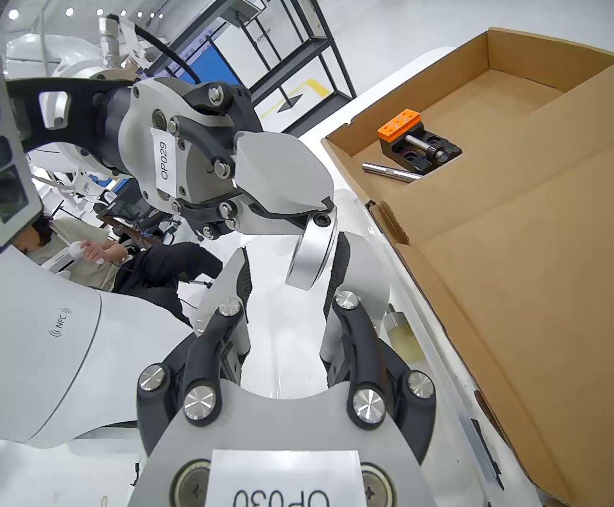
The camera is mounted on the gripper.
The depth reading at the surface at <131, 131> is 12.9 cm.
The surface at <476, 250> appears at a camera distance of 19.5 cm.
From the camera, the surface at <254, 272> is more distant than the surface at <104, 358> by 17.2 cm.
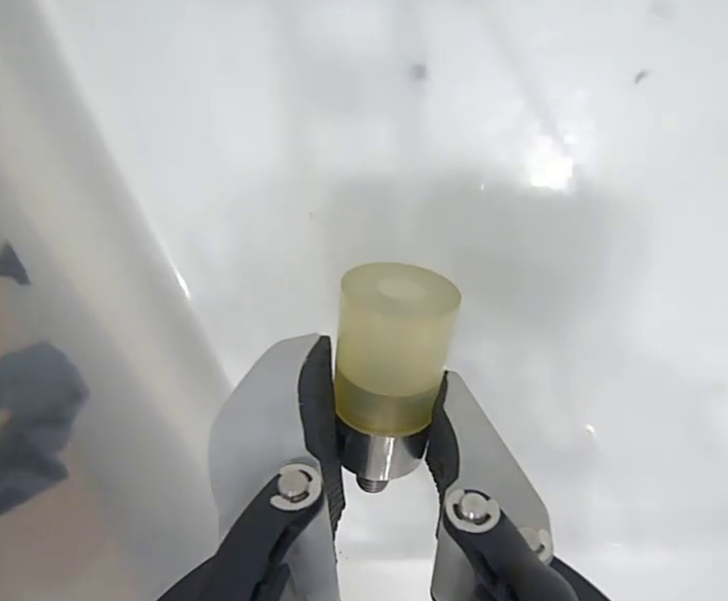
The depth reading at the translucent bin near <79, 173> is 13.7 cm.
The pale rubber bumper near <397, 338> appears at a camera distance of 10.3 cm.
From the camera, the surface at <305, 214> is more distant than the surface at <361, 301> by 2.9 cm.
